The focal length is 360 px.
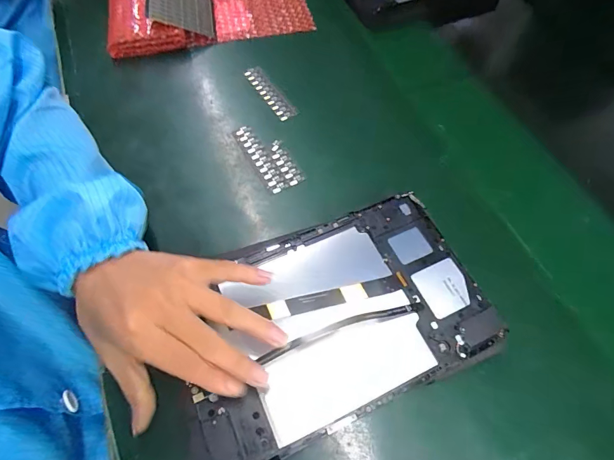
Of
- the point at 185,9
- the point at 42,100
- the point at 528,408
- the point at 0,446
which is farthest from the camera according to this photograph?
the point at 185,9

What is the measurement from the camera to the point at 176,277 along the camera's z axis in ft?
0.806

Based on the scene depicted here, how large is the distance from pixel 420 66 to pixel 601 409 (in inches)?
16.18

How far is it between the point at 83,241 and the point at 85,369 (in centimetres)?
15.8

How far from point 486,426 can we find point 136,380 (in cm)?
25.8

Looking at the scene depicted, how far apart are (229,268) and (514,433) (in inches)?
9.63

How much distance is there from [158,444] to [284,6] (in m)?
0.544

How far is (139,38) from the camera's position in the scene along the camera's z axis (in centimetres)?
45.6

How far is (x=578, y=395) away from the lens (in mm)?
281

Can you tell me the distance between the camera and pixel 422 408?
27.6 centimetres

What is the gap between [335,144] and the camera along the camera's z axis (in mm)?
543

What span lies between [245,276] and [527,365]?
23.4 cm

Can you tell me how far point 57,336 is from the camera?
307 mm

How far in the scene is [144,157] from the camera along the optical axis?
385mm

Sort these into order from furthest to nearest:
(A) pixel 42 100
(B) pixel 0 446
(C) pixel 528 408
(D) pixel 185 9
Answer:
1. (D) pixel 185 9
2. (A) pixel 42 100
3. (C) pixel 528 408
4. (B) pixel 0 446

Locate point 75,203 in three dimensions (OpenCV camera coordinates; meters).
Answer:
(-0.159, -0.018, 0.250)

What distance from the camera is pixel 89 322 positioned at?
24.6 centimetres

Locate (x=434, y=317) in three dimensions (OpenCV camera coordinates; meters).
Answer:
(0.101, 0.069, 0.288)

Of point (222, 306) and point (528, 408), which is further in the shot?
point (528, 408)

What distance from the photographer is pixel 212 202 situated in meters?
0.371

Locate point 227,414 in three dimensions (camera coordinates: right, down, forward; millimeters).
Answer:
(-56, 130, 256)

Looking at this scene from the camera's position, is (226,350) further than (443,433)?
No

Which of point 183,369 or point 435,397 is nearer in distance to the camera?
point 183,369
